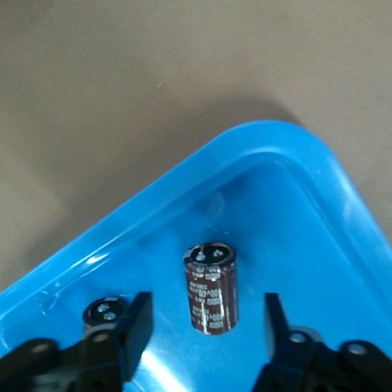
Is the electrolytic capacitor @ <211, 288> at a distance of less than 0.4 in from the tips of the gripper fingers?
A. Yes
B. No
B.
